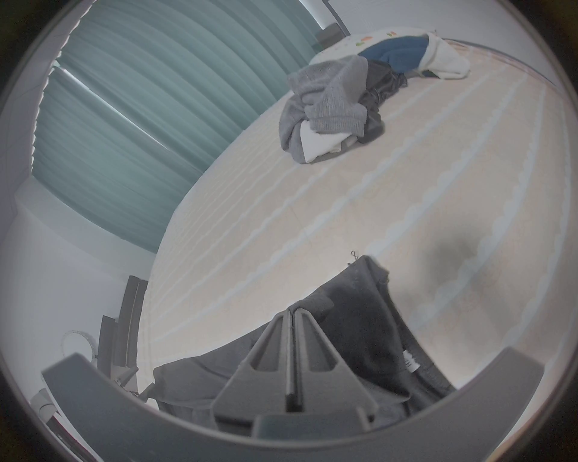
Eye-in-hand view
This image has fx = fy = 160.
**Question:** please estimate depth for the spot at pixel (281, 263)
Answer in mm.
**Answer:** 214 mm

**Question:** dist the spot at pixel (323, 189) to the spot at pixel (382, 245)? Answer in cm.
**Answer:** 12.4 cm

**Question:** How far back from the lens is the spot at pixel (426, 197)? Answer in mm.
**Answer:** 133 mm

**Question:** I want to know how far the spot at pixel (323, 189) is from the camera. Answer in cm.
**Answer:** 23.1 cm

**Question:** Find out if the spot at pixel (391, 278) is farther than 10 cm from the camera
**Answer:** yes

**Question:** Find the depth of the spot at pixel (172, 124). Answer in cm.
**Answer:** 99.3 cm

